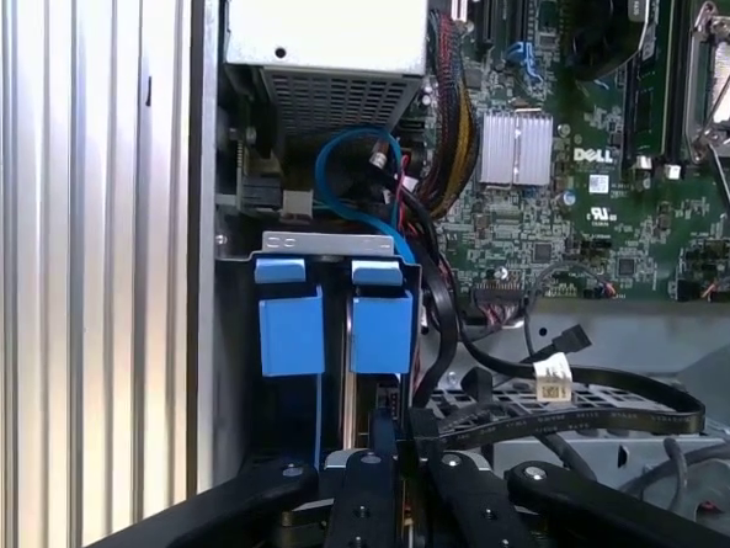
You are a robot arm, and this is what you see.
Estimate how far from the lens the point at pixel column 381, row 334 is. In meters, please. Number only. 0.165
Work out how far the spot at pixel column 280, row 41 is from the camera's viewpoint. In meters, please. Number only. 0.148
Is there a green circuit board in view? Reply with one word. Yes
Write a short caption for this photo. Robot gripper working inside a desktop computer
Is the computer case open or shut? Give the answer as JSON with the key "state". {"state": "open"}
